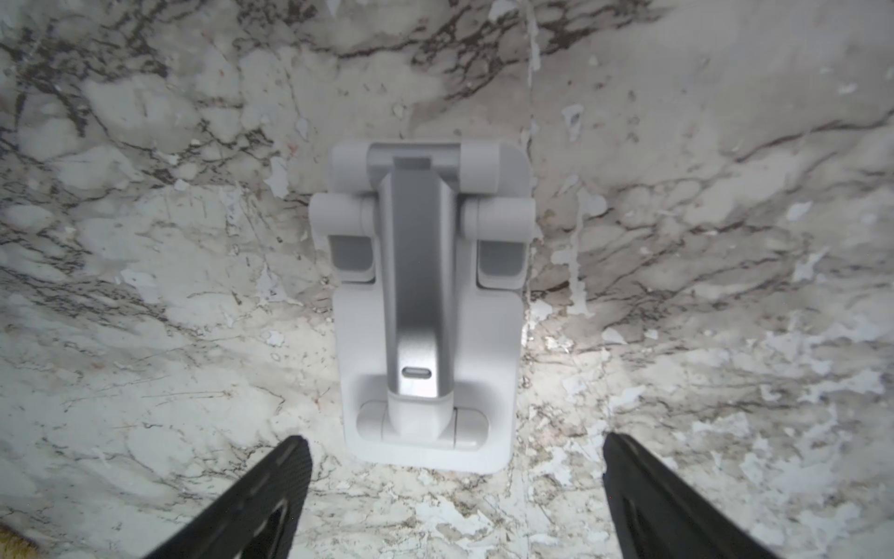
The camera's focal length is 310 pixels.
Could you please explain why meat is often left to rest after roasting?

Resting lets the juices settle back into the meat, so less is lost when it is carved.

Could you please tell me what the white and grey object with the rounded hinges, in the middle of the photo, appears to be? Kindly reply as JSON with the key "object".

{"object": "phone stand"}

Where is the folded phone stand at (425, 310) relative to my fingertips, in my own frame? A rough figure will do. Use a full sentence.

Relative to the gripper's fingertips, the folded phone stand at (425, 310) is positioned 8 mm left, 39 mm up and 15 mm forward.

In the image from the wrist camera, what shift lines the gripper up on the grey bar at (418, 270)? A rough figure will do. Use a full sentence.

Depth aside, aligning with the grey bar at (418, 270) needs a move of 10 mm left and 50 mm up.

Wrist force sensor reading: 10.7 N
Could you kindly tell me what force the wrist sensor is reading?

10.7 N

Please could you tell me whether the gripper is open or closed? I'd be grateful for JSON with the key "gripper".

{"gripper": "open"}

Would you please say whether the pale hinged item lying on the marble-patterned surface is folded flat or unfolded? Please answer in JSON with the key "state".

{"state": "folded flat"}

